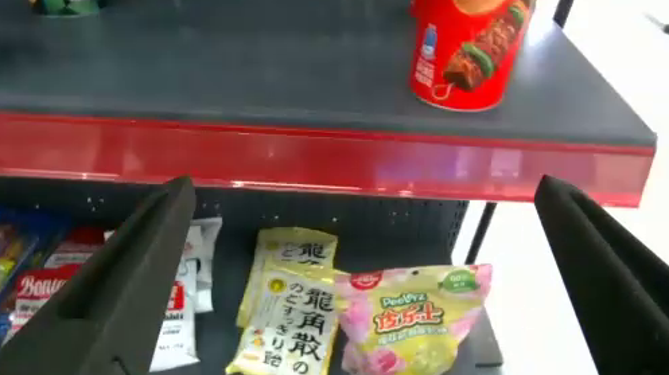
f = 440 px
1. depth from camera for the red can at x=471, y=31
25.9 cm
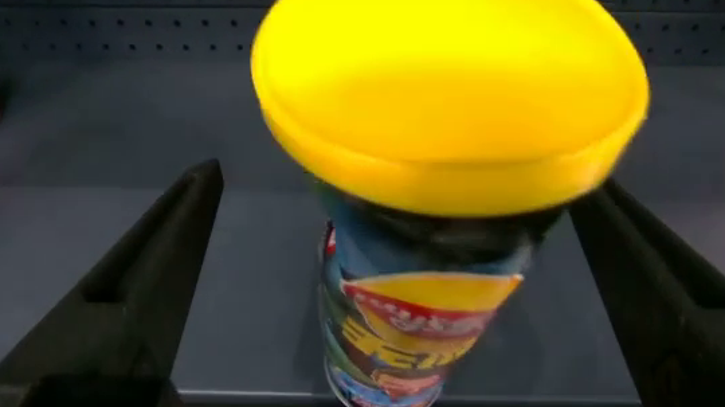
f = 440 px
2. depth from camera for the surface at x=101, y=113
35.9 cm
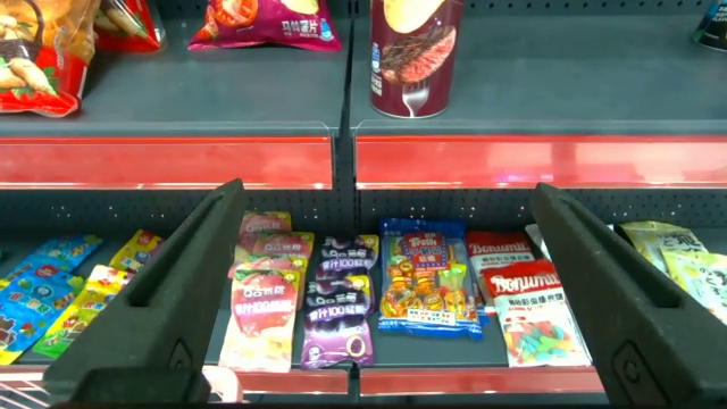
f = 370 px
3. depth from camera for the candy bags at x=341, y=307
60.9 cm
